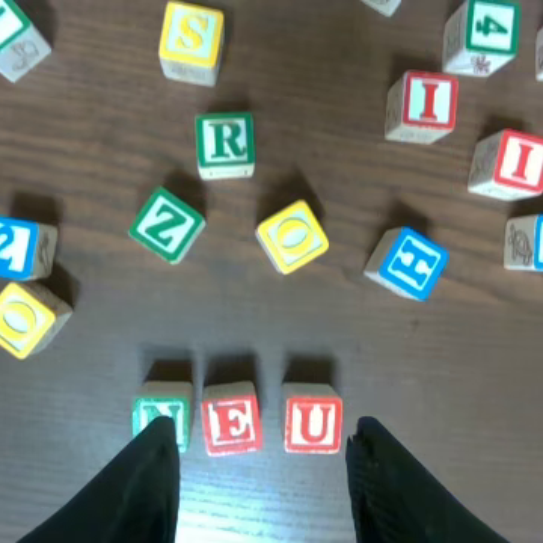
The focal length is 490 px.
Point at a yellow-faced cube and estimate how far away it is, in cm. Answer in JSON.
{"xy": [291, 236], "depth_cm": 26.0}
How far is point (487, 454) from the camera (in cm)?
30.2
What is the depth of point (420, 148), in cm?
29.5
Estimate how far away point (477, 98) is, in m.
0.296
